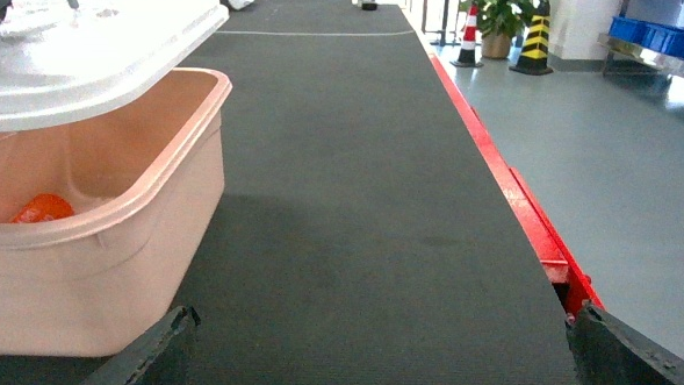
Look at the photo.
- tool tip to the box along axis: 6 inches
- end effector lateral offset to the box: 7 inches left
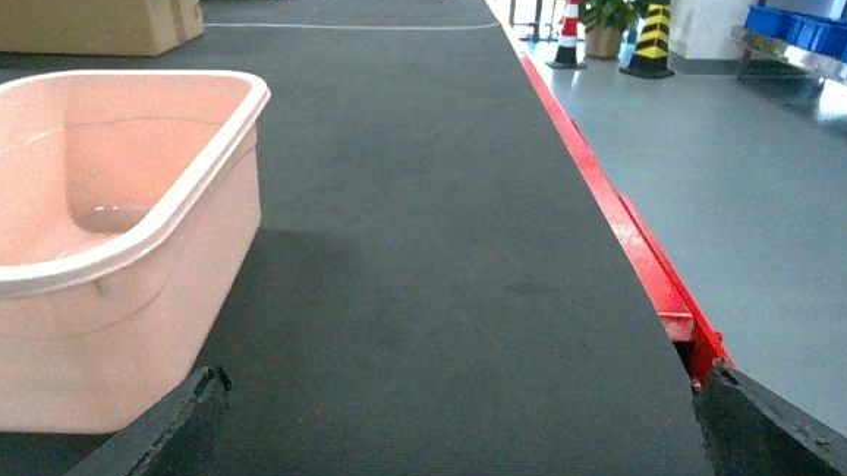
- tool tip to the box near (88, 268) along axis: 6 inches
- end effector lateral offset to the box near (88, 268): 6 inches left
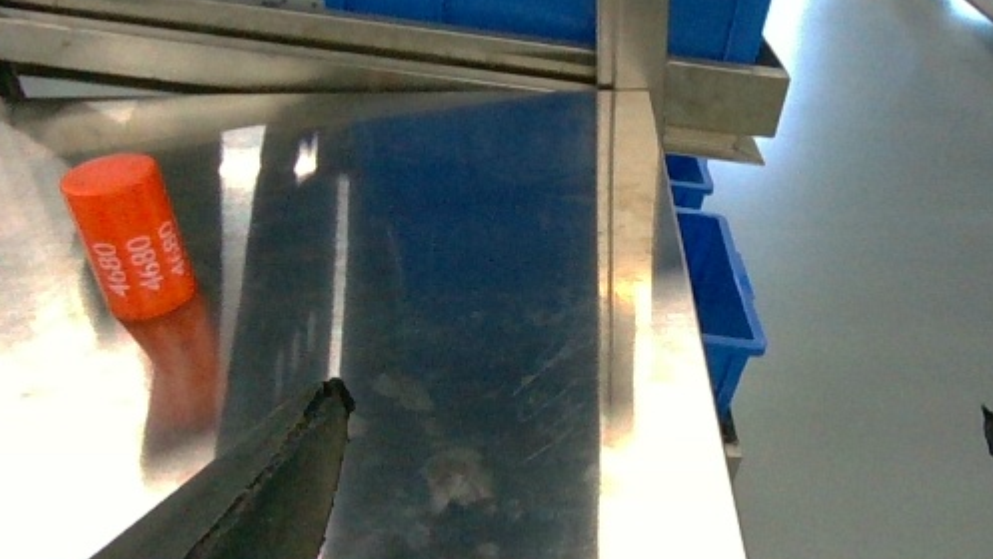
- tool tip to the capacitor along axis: 11 inches
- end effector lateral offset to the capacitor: 10 inches left
